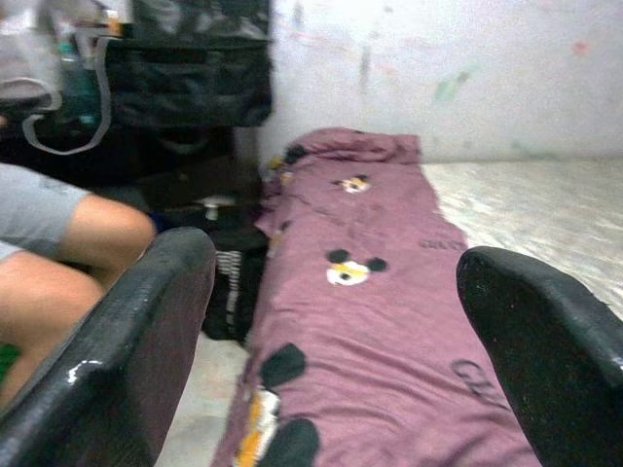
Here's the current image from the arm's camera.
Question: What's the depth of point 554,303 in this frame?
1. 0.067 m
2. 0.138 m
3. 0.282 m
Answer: 1

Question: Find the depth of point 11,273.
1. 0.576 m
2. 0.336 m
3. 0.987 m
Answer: 1

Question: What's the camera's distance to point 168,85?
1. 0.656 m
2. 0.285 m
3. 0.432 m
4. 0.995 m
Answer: 4

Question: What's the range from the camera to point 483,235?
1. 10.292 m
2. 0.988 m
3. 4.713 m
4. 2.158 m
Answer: 2

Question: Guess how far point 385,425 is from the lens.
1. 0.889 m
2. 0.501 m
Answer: 2

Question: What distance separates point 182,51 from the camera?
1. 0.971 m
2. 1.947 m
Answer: 1

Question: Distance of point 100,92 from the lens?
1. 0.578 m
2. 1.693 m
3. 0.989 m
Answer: 3

